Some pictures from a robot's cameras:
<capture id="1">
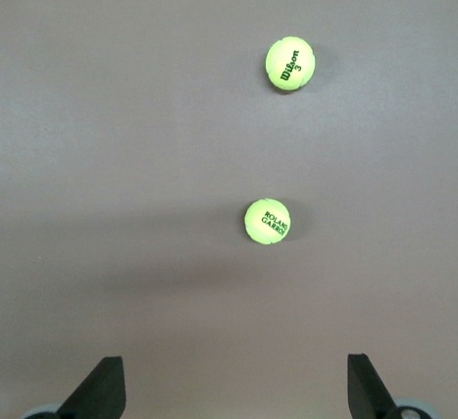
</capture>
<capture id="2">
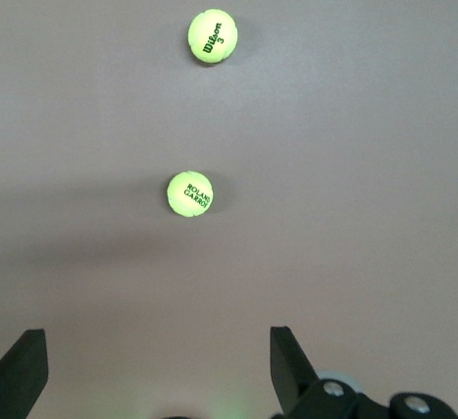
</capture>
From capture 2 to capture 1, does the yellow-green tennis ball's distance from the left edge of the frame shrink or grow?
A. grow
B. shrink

A

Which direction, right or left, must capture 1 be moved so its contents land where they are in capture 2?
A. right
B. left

B

